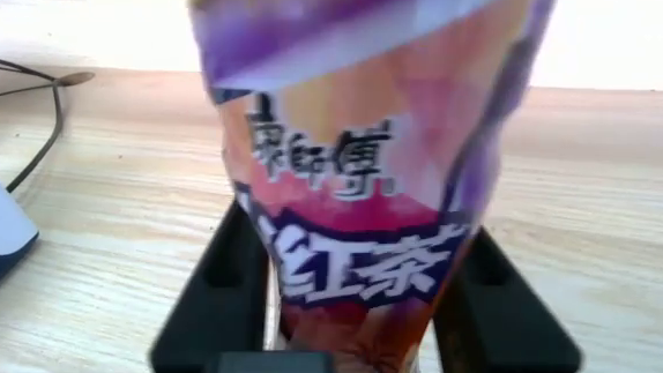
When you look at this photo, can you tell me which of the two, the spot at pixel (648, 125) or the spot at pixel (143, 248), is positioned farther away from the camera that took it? spot at pixel (648, 125)
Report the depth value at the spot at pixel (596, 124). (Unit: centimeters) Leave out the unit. 36.1
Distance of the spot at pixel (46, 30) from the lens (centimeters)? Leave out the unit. 43.2
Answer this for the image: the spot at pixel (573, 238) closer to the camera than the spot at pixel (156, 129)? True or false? True.
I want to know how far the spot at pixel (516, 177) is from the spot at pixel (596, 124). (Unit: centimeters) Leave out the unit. 12.1
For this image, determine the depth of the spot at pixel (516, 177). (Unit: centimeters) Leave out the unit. 31.0
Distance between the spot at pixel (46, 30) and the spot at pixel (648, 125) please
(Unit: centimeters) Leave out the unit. 64.5
